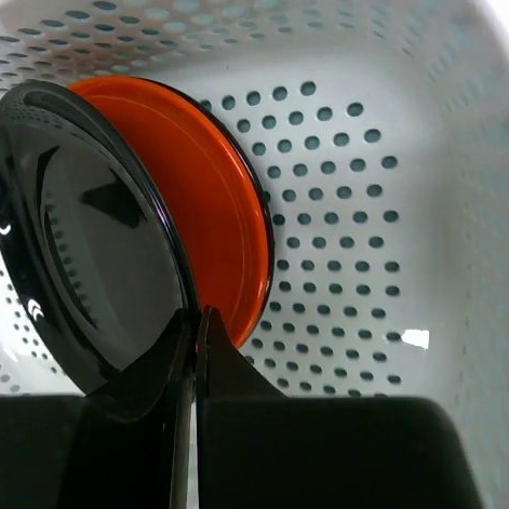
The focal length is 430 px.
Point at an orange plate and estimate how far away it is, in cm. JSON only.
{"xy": [199, 173], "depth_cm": 17.3}
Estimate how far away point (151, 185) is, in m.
0.132
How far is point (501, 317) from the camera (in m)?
0.111
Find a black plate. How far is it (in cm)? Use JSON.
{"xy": [94, 254], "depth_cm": 18.9}
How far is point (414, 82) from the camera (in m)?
0.145
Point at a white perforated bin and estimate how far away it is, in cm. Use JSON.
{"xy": [393, 123], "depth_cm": 15.7}
